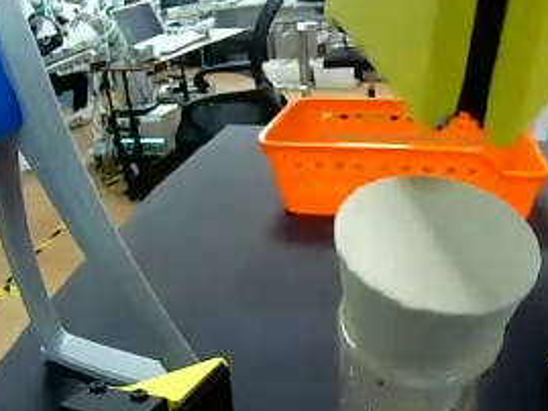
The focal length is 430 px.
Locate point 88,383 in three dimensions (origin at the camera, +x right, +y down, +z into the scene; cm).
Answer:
(-15.4, 13.5, 30.1)

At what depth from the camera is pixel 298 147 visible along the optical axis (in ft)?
1.35

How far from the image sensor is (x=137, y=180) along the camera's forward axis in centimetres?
233.2

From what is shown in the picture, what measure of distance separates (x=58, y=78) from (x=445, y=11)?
14.906 ft

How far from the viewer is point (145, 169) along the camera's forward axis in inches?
93.68

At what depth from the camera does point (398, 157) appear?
0.38m

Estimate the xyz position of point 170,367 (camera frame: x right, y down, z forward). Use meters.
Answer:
(-0.070, 0.099, 0.255)

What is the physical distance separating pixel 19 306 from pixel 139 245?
1553 mm

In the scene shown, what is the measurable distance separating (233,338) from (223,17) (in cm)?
523.7

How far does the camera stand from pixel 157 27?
7.046 feet

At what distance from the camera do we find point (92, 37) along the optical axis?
2578mm

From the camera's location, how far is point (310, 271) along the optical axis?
1.258 ft

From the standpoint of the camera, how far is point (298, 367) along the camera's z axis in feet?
0.96

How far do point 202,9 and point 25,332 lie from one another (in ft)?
17.70

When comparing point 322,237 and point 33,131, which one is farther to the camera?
point 322,237

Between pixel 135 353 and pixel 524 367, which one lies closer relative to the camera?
pixel 524 367

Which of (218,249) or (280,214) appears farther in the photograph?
(280,214)
